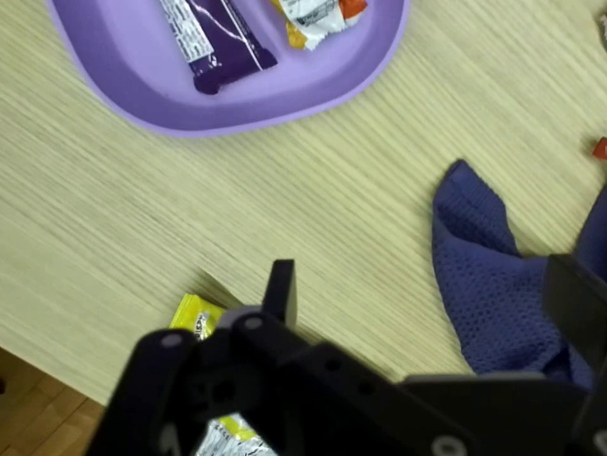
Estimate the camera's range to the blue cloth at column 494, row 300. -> Estimated at 29.6 centimeters.
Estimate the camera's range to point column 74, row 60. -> Estimated at 24.8 centimeters.
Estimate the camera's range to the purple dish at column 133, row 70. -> Estimated at 27.6 centimeters.
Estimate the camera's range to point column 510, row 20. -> Estimated at 26.4 centimeters.
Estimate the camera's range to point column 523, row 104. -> Estimated at 28.0 centimeters.
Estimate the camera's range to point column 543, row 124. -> Estimated at 28.3 centimeters.
